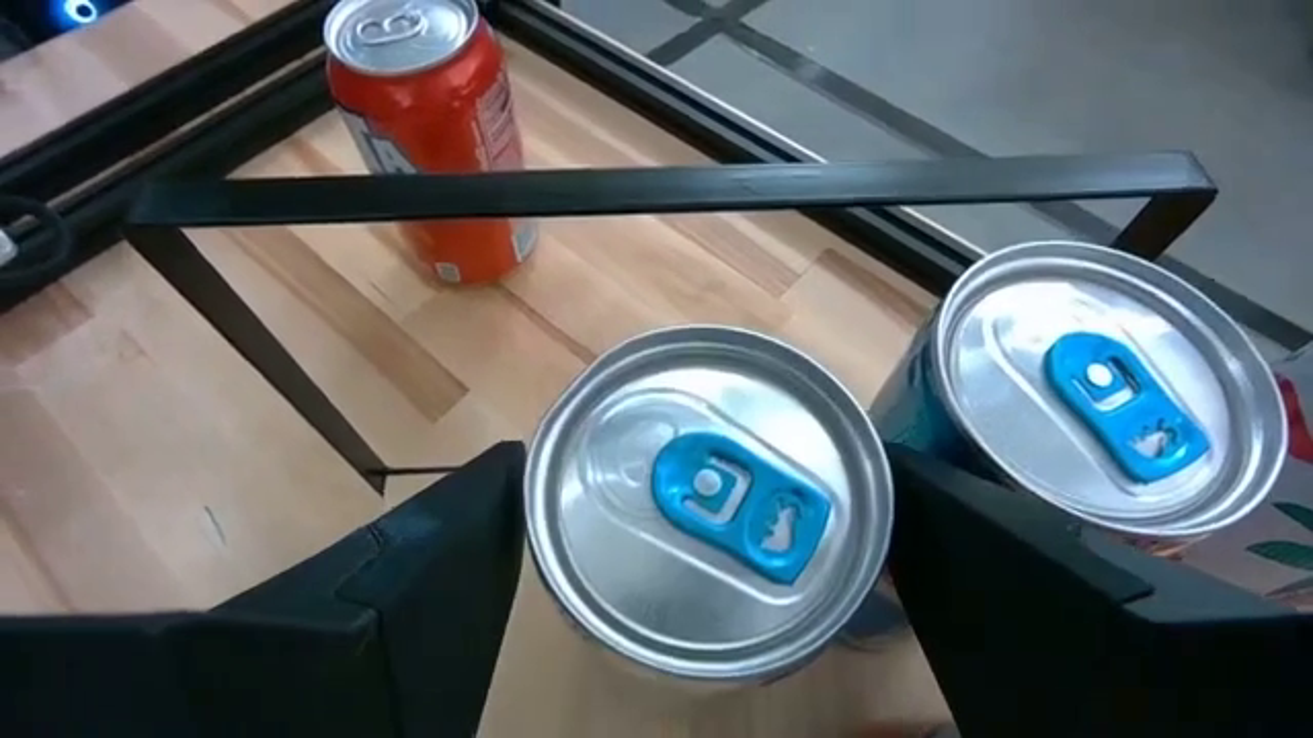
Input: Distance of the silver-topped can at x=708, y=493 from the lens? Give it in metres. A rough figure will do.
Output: 0.09 m
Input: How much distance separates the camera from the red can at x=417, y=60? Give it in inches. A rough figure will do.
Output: 9 in
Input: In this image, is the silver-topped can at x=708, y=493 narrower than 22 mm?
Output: No
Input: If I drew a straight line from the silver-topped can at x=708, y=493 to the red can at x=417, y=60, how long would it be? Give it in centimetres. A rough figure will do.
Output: 21 cm
